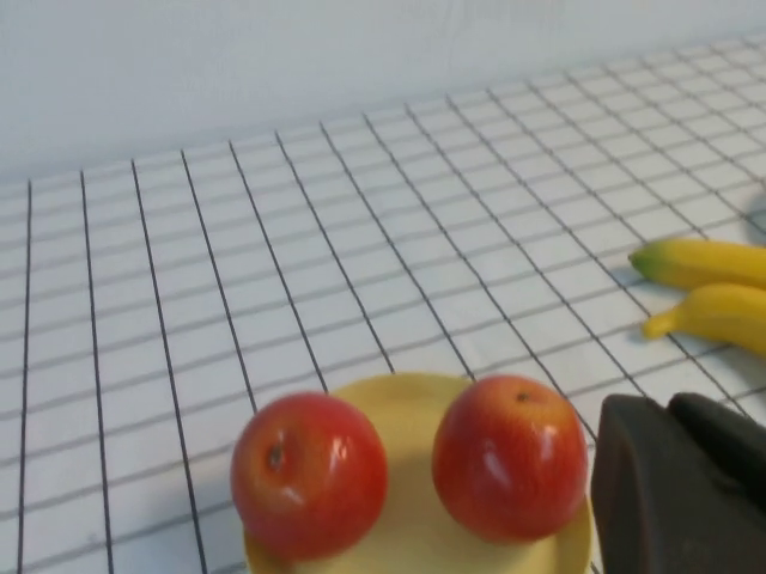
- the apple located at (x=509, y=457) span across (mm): 77
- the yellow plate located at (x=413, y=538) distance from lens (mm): 393
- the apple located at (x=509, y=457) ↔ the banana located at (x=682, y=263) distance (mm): 251
